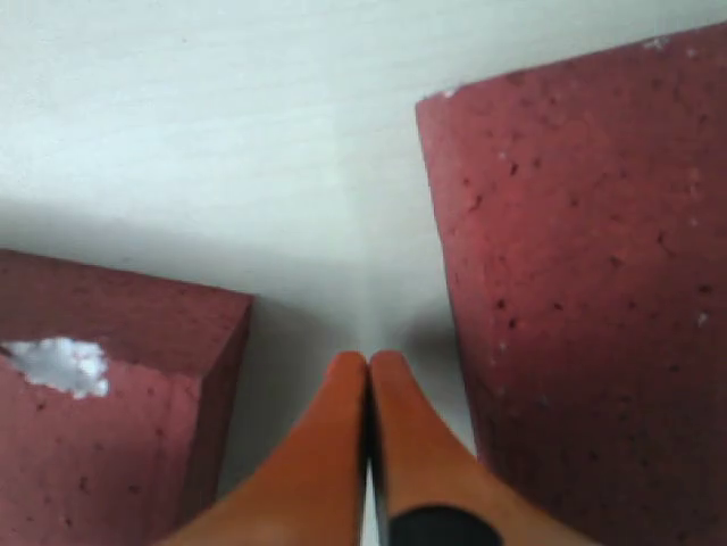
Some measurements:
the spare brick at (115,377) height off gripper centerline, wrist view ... 1.7 centimeters up
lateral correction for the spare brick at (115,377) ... Left
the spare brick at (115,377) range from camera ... 9.6 centimeters
